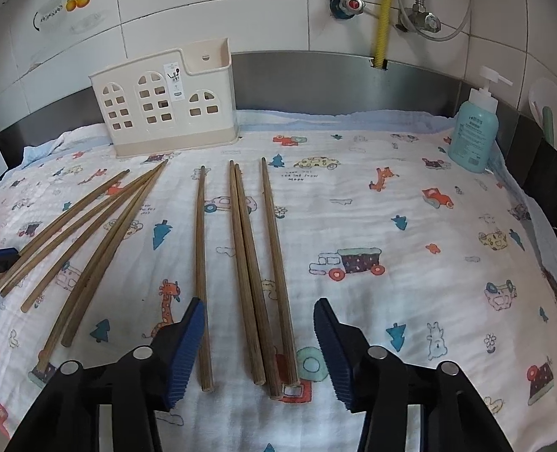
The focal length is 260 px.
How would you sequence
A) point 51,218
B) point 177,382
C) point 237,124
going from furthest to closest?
point 237,124
point 51,218
point 177,382

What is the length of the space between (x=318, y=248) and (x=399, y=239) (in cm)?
7.1

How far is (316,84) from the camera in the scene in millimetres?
388

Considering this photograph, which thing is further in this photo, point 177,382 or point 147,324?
point 147,324

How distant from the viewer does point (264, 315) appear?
151mm

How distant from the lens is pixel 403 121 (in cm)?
40.0

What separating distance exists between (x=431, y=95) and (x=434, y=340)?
17.66 inches

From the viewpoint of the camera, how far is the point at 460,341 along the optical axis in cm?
13.2

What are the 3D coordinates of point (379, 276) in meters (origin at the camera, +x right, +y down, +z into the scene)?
(0.073, 0.035, 0.174)

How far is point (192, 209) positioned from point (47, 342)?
17.5 centimetres

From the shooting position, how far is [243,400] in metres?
0.115

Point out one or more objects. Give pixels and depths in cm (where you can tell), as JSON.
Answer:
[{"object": "holder", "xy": [166, 100], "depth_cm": 27.5}, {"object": "teal soap bottle", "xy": [473, 134]}]

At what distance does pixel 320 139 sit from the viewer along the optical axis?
0.339m

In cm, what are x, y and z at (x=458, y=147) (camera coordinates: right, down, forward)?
(26.9, -11.9, 30.5)

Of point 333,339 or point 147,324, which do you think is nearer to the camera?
point 333,339

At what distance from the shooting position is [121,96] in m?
0.262

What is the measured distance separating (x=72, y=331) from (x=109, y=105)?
0.292 meters

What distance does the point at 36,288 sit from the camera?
15.7 cm
